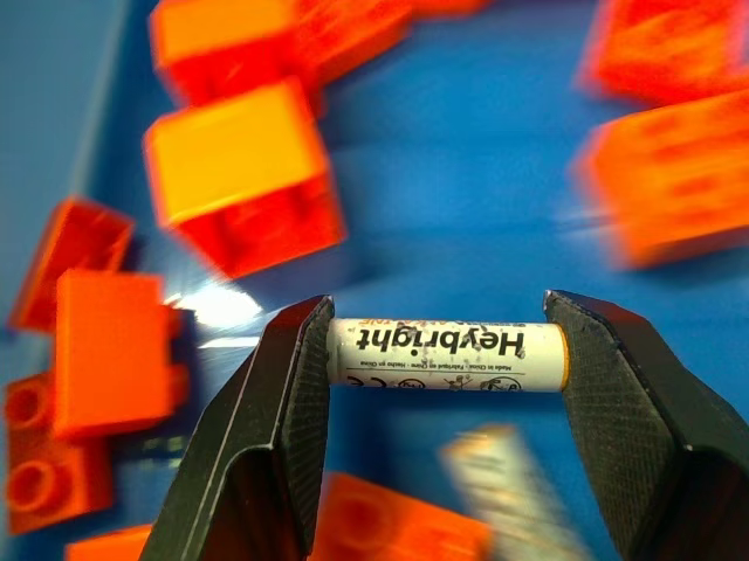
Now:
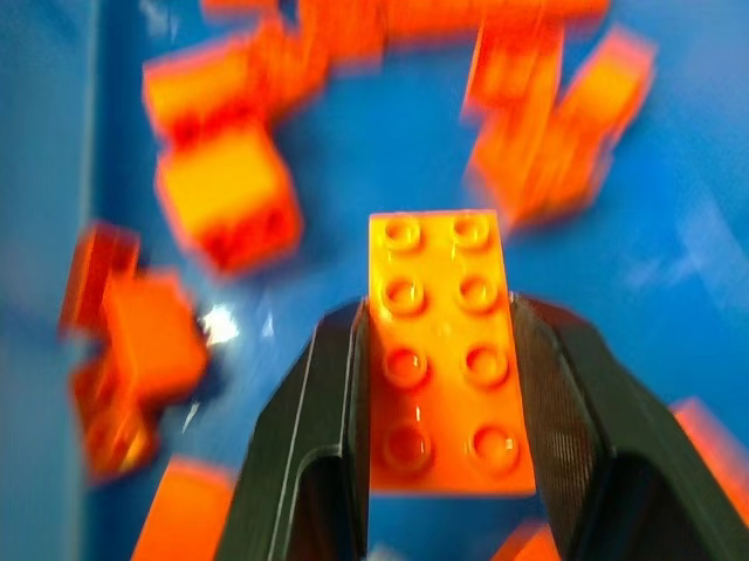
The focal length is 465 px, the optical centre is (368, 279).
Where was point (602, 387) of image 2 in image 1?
on the gripper
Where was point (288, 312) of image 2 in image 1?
hidden
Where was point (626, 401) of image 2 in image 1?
on the gripper
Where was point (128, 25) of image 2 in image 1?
out of view
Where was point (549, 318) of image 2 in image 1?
on the gripper
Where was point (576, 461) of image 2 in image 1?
on the gripper
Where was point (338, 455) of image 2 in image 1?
on the gripper
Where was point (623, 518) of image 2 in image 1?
on the gripper
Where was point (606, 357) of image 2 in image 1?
on the gripper
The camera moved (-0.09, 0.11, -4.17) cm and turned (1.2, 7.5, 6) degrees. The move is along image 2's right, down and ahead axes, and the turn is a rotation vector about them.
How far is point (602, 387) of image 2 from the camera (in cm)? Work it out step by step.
In image 1: it moves with the camera, so can't triangulate
Depth: about 6.4 cm
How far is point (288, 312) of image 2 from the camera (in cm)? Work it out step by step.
In image 1: hidden, so can't triangulate
Depth: about 14.7 cm
